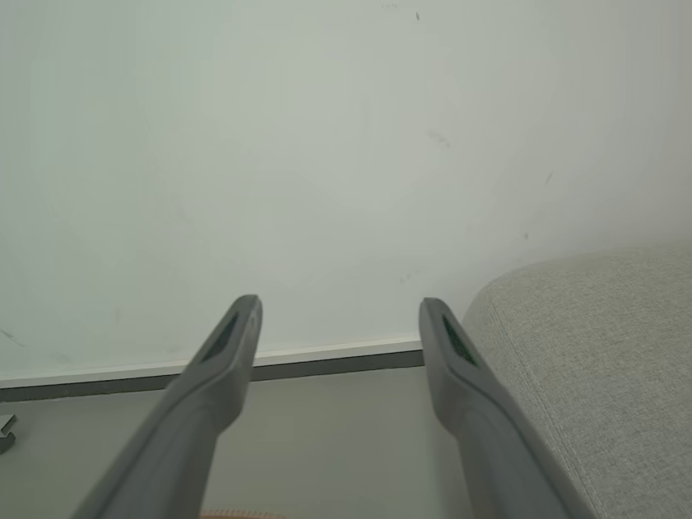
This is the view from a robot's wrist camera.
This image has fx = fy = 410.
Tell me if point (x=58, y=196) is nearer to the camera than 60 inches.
Yep
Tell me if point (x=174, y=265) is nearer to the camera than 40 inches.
Yep
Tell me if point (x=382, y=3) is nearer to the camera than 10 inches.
Nope
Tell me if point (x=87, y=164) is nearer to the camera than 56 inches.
Yep
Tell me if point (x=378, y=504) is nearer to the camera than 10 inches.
Nope
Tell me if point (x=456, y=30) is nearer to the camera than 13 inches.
Nope
